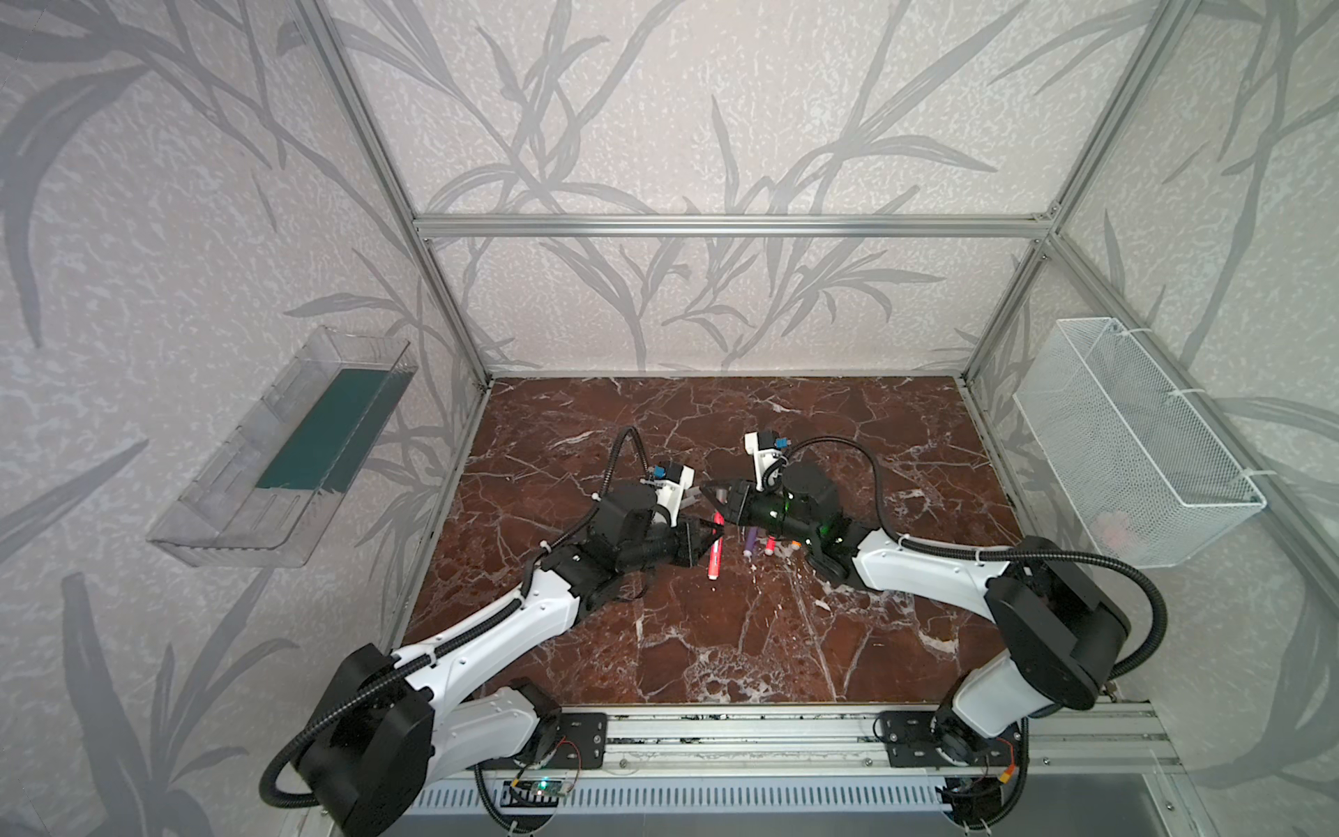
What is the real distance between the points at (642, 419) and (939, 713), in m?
0.76
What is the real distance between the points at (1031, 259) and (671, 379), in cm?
79.2
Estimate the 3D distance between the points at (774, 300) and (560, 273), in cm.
45.9
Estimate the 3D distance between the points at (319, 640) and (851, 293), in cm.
113.7
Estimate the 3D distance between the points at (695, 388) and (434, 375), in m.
0.56
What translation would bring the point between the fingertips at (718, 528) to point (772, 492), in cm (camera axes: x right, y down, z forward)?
7.8, -6.2, -4.4
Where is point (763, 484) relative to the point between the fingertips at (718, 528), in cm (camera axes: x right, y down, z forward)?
6.5, -7.4, -4.9
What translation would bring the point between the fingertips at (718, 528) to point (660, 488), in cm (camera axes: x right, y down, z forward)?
-8.4, -7.0, -6.5
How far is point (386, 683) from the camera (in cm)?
41.4
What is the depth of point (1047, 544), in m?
0.49
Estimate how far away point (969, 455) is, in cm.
109.7
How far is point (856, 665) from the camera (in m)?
0.83
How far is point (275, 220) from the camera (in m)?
0.68
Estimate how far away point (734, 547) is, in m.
0.95
